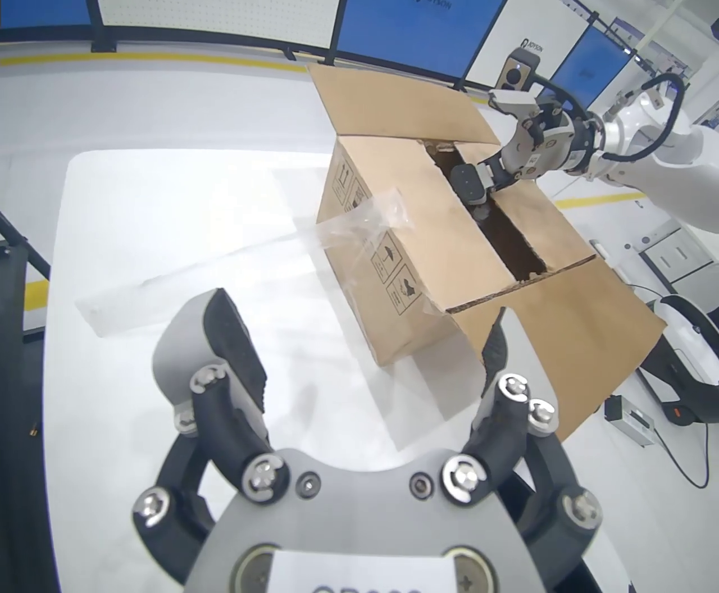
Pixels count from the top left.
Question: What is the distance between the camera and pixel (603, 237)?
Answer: 2.14 m, roughly.

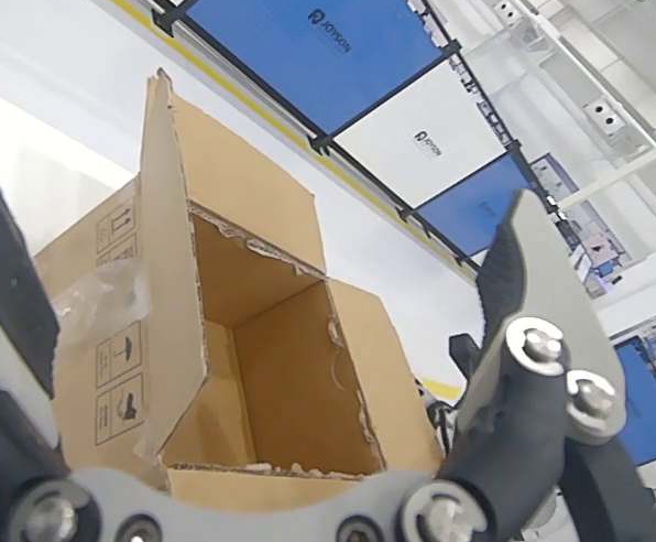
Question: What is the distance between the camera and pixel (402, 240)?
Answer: 4.05 m, roughly.

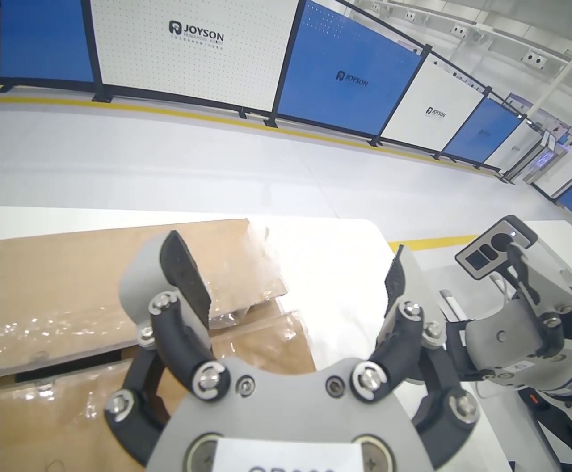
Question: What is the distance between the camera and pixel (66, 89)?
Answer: 1.52 m, roughly.

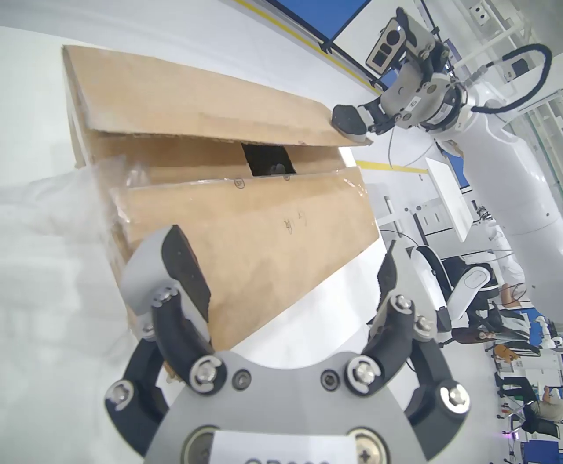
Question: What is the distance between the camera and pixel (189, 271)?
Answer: 0.10 m, roughly.

